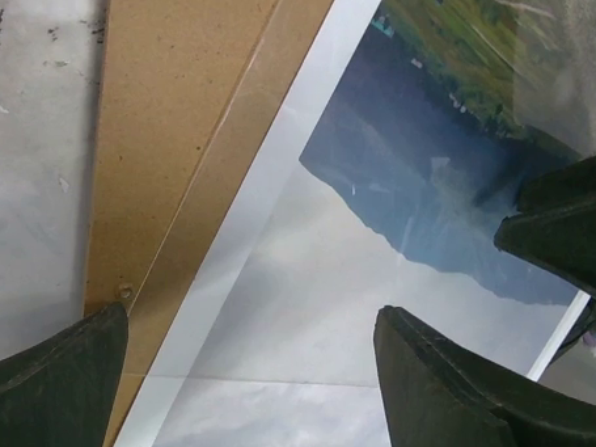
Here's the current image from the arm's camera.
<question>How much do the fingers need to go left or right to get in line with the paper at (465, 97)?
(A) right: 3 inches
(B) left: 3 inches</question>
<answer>A</answer>
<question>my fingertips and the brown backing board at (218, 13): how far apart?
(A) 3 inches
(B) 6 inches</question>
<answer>A</answer>
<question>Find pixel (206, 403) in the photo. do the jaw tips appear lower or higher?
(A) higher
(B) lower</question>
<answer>A</answer>
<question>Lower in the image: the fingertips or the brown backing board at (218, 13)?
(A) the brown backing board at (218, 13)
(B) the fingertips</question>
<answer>B</answer>
